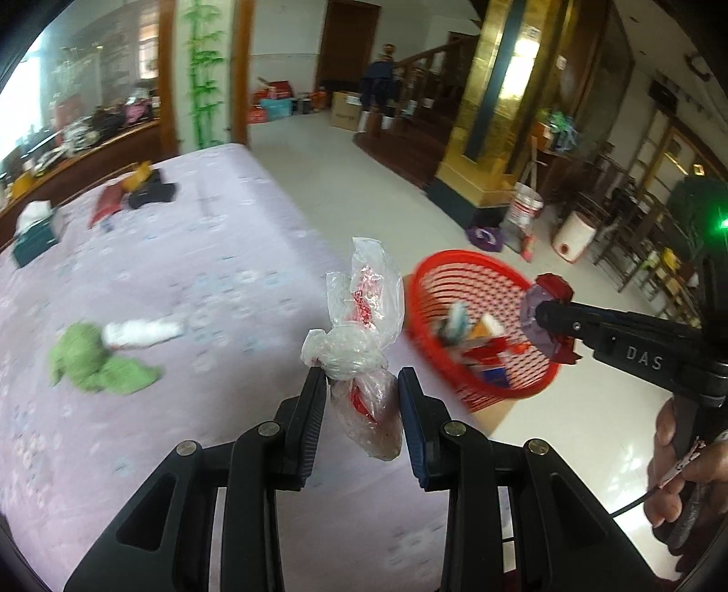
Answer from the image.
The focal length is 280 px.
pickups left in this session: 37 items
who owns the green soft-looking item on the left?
can't tell from a photo
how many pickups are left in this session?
There are 37 items left to pick up.
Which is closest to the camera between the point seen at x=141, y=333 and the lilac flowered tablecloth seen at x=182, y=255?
The point seen at x=141, y=333
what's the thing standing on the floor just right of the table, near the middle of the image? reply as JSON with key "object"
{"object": "red plastic basket"}
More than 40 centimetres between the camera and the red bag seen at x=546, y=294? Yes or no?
No
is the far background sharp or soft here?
soft, somewhat blurry
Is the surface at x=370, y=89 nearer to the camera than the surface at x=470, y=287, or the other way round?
The surface at x=470, y=287
